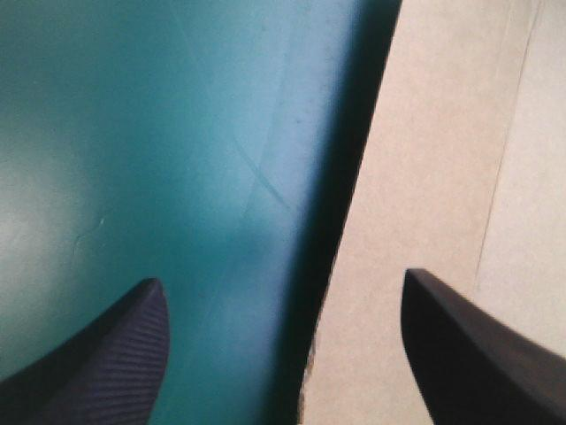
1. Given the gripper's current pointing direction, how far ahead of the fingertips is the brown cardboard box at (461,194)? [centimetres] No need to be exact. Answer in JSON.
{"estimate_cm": 13}
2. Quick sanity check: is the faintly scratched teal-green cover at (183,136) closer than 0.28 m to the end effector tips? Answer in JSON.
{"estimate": true}
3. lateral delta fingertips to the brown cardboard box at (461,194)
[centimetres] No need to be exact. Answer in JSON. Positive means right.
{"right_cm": 10}
